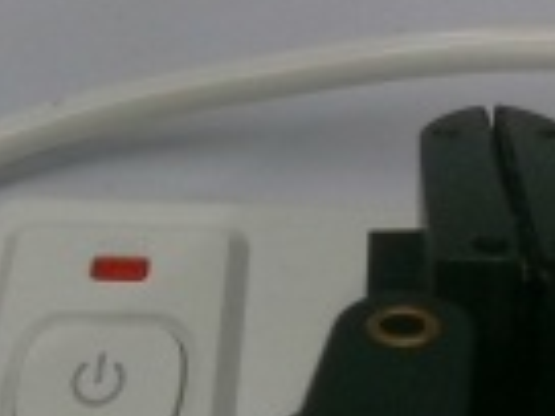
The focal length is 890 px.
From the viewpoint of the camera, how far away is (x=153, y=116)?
14.1 cm

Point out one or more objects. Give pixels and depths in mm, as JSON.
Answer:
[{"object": "power switch", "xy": [95, 381], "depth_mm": 103}]

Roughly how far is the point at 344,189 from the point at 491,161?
0.056 metres

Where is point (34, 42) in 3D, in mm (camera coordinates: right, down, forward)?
(-42, -29, 162)

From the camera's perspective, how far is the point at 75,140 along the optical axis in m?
0.143

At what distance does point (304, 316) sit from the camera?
0.108m

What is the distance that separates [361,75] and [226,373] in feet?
0.167

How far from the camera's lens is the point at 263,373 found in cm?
10.5

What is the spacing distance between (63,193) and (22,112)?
0.56 inches

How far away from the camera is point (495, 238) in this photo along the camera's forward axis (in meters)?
0.079

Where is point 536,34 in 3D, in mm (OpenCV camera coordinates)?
(39, -26, 127)

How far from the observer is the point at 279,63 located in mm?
135

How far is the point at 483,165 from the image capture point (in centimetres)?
9.1

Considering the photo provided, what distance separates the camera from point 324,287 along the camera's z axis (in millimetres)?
110
